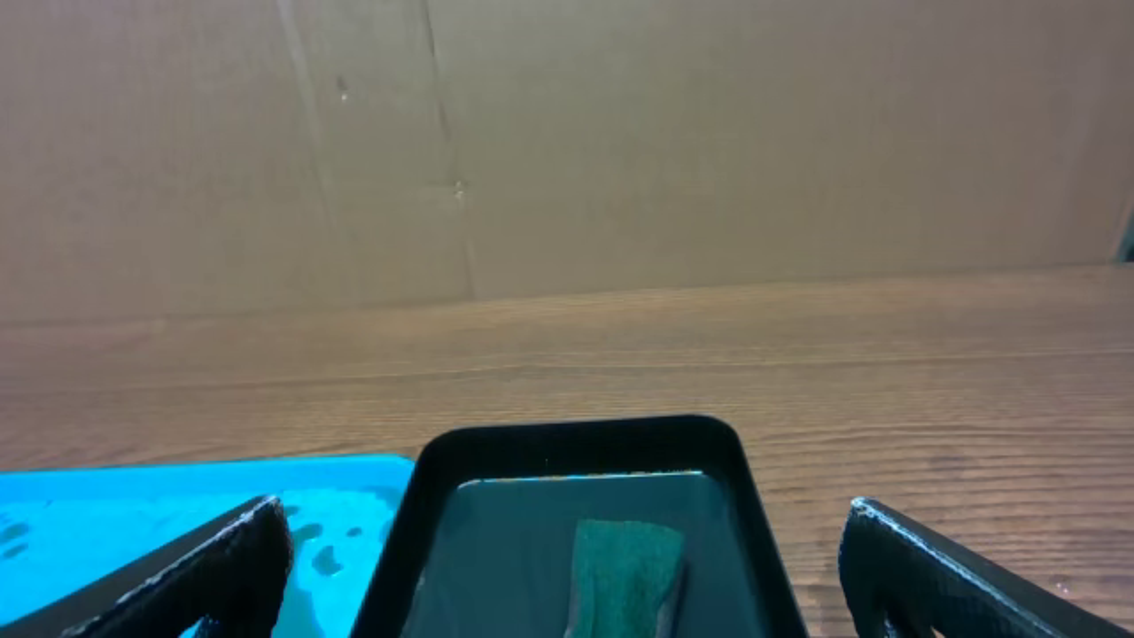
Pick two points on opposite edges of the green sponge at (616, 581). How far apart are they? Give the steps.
Actual span ≈ 5.3 cm
Opposite edges: (572, 577), (680, 587)
Span in pixels = sqrt((680 - 572)^2 + (587 - 577)^2) = 108 px
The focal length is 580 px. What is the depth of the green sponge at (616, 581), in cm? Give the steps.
Distance from the camera = focal length * actual span / span in pixels = 580 * 5.3 / 108 = 28.5 cm
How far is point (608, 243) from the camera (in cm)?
61.9
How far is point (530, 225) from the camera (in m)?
0.618
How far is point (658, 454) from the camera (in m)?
0.358
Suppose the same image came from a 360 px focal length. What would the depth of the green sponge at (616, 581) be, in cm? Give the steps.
Distance from the camera = focal length * actual span / span in pixels = 360 * 5.3 / 108 = 17.7 cm
